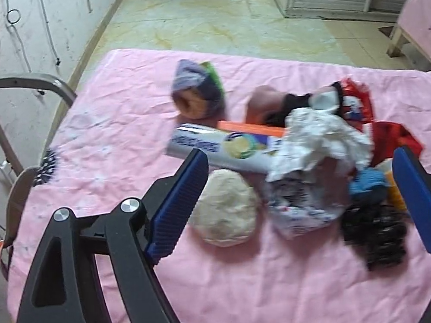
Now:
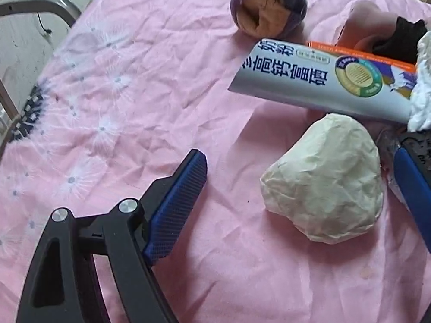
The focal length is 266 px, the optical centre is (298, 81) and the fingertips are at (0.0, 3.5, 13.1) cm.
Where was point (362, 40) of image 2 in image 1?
[258, 116]
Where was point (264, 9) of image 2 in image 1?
[191, 100]
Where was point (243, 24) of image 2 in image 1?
[181, 110]
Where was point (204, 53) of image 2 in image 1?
[157, 131]
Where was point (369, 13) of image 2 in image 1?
[262, 96]
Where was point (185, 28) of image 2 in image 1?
[146, 113]
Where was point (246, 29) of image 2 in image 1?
[183, 113]
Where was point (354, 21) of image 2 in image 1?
[252, 103]
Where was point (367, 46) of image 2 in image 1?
[262, 120]
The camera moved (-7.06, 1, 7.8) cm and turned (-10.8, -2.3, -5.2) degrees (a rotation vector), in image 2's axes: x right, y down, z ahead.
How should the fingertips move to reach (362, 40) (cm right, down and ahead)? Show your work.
In image 1: (258, 116)
Lens distortion: small
Corrected for the turn = (258, 116) rotated by (10.8, 2.3, 5.2) degrees = (268, 62)
Disparity in x = 268 - 362 = -94 px
Pixels from centre = 268 - 298 = -30 px
Depth = (focal length * move right - pixels from centre * move ahead) / disparity = (266 * (-7.06) - (-30) * 7.8) / (-94) = (-1877.96 - (-234)) / (-94) = -1643.96 / (-94) = 17.5 cm
Right of the camera ≈ 4.4 cm
Down from the camera ≈ -2.8 cm
Offset = (right, down, depth) - fingertips = (4.4, -2.8, 17.5) - (0.0, 3.5, 13.1) = (4.4, -6.3, 4.4) cm
Between the fingers? no
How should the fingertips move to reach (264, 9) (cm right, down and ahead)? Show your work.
In image 1: (191, 100)
Lens distortion: too large to triangulate
Depth ≈ 16.4 cm
Right of the camera ≈ -2.2 cm
Down from the camera ≈ -4.6 cm
Offset = (right, down, depth) - fingertips = (-2.2, -4.6, 16.4) - (0.0, 3.5, 13.1) = (-2.2, -8.1, 3.3) cm
Between the fingers? no
